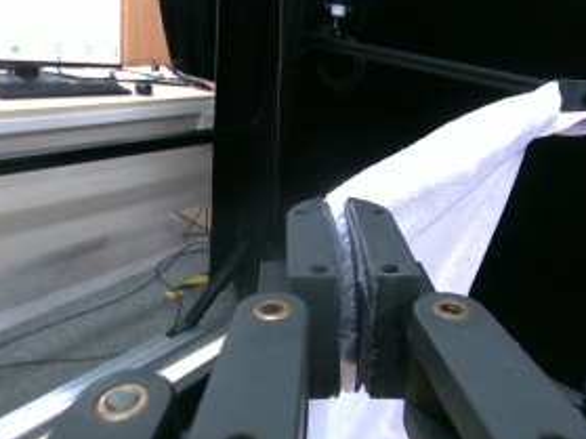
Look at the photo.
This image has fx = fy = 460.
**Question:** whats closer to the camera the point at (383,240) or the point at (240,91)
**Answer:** point at (383,240)

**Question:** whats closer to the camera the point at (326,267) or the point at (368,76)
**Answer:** point at (326,267)

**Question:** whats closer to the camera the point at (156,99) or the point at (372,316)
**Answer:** point at (372,316)

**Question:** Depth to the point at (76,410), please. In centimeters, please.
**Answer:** 5.3

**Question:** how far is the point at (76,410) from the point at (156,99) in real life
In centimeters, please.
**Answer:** 171.7

